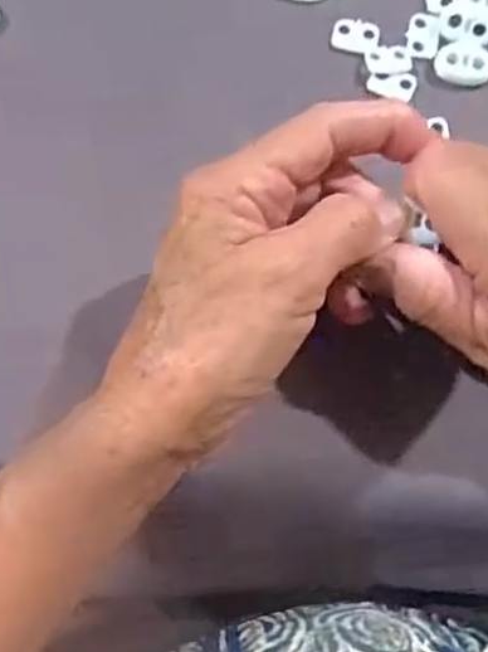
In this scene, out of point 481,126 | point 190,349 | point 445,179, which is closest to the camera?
point 190,349

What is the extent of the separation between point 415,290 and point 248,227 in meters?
0.06

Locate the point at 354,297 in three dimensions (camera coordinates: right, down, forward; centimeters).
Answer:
(3.9, -1.0, 28.4)

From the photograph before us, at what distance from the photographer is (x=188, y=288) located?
22.5cm

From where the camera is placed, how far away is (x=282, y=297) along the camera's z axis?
22.2 centimetres

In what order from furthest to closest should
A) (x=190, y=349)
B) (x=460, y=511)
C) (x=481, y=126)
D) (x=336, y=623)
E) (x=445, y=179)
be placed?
(x=481, y=126)
(x=336, y=623)
(x=460, y=511)
(x=445, y=179)
(x=190, y=349)

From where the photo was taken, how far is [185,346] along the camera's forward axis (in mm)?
221

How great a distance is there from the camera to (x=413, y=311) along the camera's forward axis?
10.07 inches

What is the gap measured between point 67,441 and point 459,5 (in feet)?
0.77

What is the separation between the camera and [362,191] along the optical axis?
270 millimetres

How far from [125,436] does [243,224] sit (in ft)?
0.24

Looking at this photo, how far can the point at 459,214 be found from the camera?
24.9 cm

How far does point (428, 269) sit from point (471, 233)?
1.6 cm

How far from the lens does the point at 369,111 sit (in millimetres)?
254

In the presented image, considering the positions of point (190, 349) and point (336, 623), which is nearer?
point (190, 349)

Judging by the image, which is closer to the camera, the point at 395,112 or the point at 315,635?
the point at 395,112

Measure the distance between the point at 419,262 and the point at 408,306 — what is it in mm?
15

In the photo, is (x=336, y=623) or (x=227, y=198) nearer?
(x=227, y=198)

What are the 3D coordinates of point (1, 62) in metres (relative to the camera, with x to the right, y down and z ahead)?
(-0.103, -0.111, 0.334)

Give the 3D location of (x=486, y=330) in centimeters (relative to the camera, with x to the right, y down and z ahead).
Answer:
(7.6, 0.2, 25.2)

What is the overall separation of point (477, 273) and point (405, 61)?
0.12m

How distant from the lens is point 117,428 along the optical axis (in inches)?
8.72

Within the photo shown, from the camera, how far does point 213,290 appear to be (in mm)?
223
